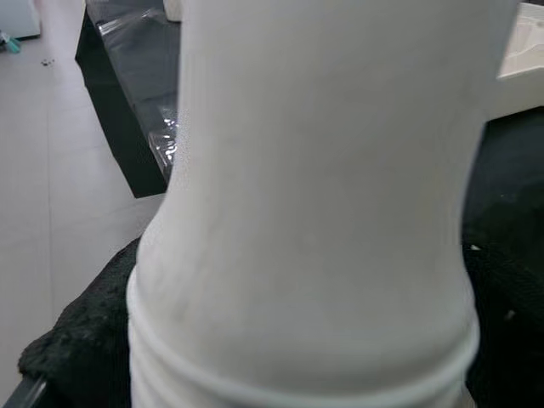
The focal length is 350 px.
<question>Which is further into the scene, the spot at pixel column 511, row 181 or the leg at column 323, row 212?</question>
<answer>The spot at pixel column 511, row 181.</answer>
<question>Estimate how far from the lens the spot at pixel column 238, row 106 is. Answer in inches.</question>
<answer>2.4 inches.</answer>
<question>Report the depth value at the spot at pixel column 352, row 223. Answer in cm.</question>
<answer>5.3 centimeters.</answer>
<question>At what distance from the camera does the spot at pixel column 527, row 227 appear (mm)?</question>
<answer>179 millimeters.</answer>
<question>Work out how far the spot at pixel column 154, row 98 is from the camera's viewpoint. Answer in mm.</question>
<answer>312 millimeters.</answer>
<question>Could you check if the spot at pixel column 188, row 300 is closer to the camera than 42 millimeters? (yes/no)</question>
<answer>No.</answer>
